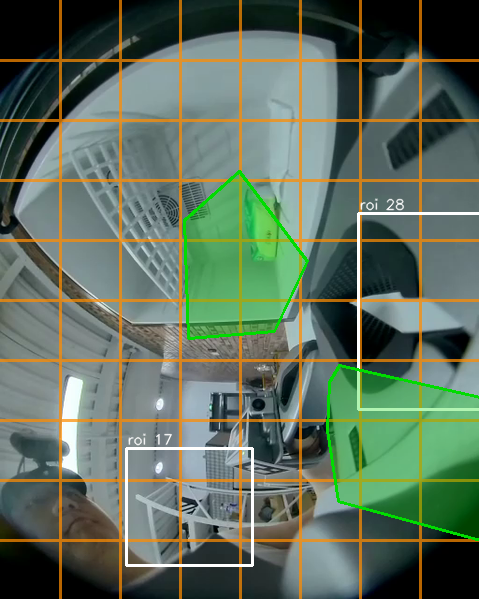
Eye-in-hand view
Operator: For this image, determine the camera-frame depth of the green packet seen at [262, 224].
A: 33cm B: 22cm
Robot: B
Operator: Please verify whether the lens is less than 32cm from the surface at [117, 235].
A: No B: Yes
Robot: B
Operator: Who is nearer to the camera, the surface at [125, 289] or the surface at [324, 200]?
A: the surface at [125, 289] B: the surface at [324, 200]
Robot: B
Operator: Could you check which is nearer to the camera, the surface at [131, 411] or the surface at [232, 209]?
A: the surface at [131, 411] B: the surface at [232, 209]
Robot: B
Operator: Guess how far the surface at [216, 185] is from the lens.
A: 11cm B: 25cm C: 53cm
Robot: B
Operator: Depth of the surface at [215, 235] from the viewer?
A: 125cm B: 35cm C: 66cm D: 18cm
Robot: B
